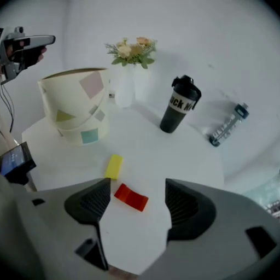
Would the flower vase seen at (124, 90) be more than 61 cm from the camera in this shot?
no
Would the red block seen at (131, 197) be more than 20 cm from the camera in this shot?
no
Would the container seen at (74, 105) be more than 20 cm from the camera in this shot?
no
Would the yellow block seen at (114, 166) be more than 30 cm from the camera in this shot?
no
